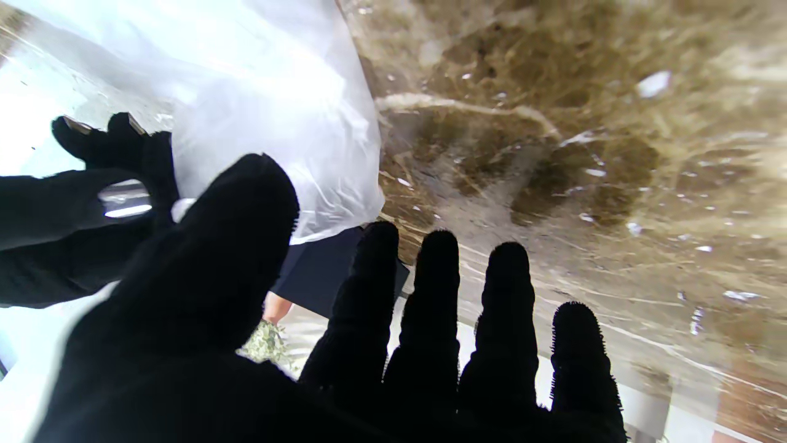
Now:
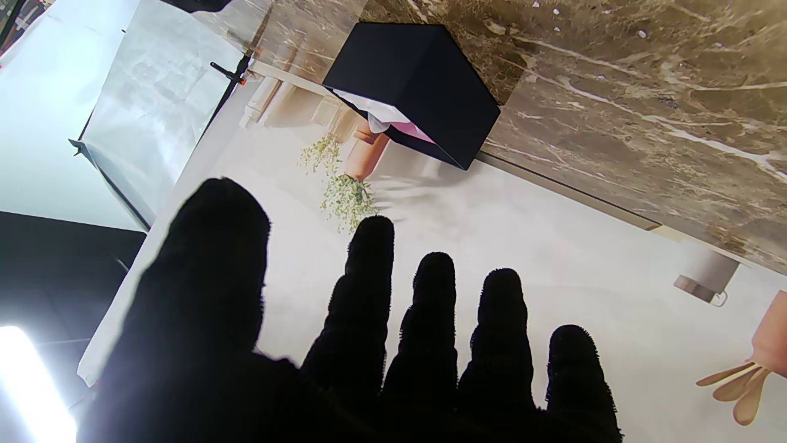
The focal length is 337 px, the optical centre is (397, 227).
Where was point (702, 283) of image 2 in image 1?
[642, 429]
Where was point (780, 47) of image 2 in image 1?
[665, 278]
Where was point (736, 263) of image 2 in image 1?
[667, 403]
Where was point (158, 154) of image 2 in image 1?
hidden
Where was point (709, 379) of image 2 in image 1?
out of view
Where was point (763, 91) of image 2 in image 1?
[657, 304]
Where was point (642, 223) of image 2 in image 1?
hidden
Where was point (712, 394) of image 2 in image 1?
out of view
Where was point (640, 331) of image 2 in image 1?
out of view
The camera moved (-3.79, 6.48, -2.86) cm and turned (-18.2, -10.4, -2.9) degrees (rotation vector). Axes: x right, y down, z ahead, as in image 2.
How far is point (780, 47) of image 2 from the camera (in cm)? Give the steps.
Same point in image 1: (665, 278)
Lens distortion: too large to triangulate
Depth by eye: about 14.0 cm
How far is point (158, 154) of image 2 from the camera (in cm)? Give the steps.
Same point in image 1: hidden, so can't triangulate
Depth by eye: about 174.3 cm
